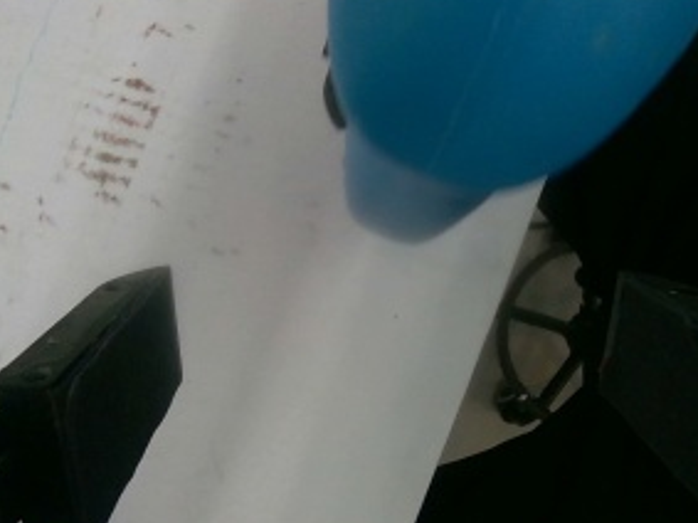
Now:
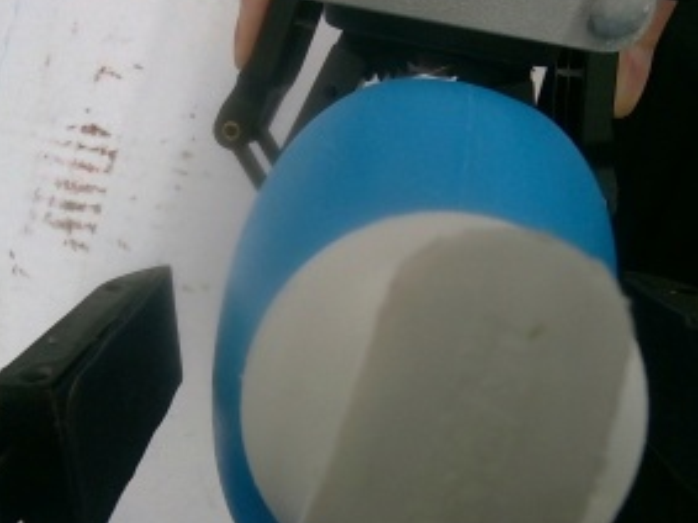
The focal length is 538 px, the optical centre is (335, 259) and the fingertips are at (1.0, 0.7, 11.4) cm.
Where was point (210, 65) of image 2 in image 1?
[264, 31]
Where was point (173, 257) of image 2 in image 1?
[204, 220]
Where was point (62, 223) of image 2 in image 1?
[96, 174]
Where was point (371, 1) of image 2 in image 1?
out of view
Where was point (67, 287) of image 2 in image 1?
[94, 239]
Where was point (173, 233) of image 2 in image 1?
[208, 195]
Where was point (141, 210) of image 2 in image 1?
[178, 169]
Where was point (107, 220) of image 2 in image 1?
[142, 176]
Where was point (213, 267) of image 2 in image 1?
[244, 233]
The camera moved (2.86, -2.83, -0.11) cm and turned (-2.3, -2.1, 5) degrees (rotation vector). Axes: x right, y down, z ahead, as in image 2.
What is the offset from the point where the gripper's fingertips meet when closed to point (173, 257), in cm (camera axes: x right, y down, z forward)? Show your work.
Same point in image 1: (204, 220)
Lens distortion: small
Corrected for the turn = (204, 220) rotated by (2.3, 2.1, -5) degrees = (220, 209)
Disparity in y = 209 − 257 = -48 px
Pixels from centre = 209 − 259 = -50 px
Depth = (focal length × move down − pixels from centre × move ahead) ÷ disparity = (538 × (-2.83) − (-50) × (-0.11)) ÷ (-48) = (-1522.54 − 5.5) ÷ (-48) = -1528.04 ÷ (-48) = 31.8 cm
Right of the camera = (x − centre x) × depth ÷ focal length = (173 − 335) × 31.8 ÷ 538 = -9.6 cm
Down from the camera = (y − centre y) × depth ÷ focal length = (257 − 259) × 31.8 ÷ 538 = -0.1 cm
Offset = (right, down, depth) − fingertips = (-9.6, -0.1, 31.8) − (1.0, 0.7, 11.4) = (-10.6, -0.8, 20.4) cm
Between the fingers? no
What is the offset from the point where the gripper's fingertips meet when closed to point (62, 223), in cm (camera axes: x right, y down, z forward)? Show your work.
Same point in image 1: (96, 174)
Lens distortion: small
Corrected for the turn = (96, 174) rotated by (2.3, 2.1, -5) degrees = (110, 173)
Disparity in y = 173 − 223 = -50 px
Pixels from centre = 173 − 259 = -86 px
Depth = (focal length × move down − pixels from centre × move ahead) ÷ disparity = (538 × (-2.83) − (-86) × (-0.11)) ÷ (-50) = (-1522.54 − 9.46) ÷ (-50) = -1532 ÷ (-50) = 30.6 cm
Right of the camera ≈ -15.7 cm
Down from the camera ≈ -2.1 cm
Offset = (right, down, depth) − fingertips = (-15.7, -2.1, 30.6) − (1.0, 0.7, 11.4) = (-16.7, -2.8, 19.2) cm
Between the fingers? no
